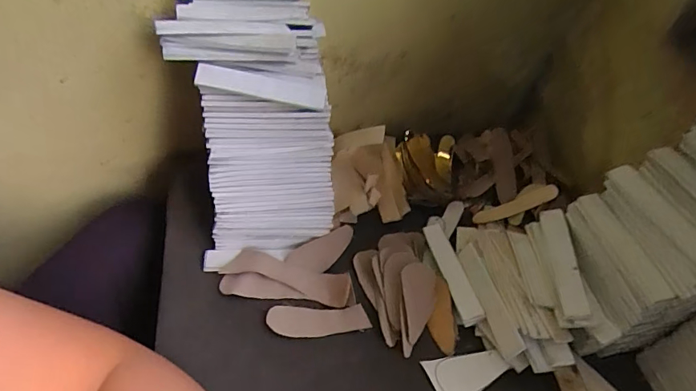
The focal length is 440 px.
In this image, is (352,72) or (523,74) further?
(523,74)

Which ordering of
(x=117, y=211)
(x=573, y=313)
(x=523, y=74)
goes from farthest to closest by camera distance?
(x=523, y=74) → (x=117, y=211) → (x=573, y=313)

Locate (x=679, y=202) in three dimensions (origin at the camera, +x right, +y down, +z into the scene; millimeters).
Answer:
(256, 5, 342)

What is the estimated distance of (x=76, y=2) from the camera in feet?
1.270

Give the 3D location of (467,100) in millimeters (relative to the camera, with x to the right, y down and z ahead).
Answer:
(157, -124, 579)

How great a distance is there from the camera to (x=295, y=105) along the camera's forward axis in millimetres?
383

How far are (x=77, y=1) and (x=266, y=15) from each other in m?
0.165

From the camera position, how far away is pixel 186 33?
36.1 centimetres

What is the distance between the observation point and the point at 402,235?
45.0cm

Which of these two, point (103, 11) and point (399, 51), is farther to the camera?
point (399, 51)

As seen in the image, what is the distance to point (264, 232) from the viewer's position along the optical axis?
1.361ft

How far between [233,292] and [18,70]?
0.295 meters

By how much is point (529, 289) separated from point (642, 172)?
133 millimetres

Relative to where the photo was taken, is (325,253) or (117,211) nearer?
(325,253)

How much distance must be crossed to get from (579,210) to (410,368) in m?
0.204

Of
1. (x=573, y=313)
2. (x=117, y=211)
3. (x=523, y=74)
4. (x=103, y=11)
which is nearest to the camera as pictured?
(x=573, y=313)

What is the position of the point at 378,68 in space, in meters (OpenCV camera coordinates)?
(0.036, -0.146, 0.510)

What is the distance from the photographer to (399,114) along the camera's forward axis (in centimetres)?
57.0

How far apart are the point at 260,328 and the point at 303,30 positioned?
26.4 cm

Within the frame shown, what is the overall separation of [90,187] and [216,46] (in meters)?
0.270

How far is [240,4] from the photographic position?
38.5cm

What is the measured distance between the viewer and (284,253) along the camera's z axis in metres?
0.427

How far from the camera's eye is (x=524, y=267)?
1.287 ft
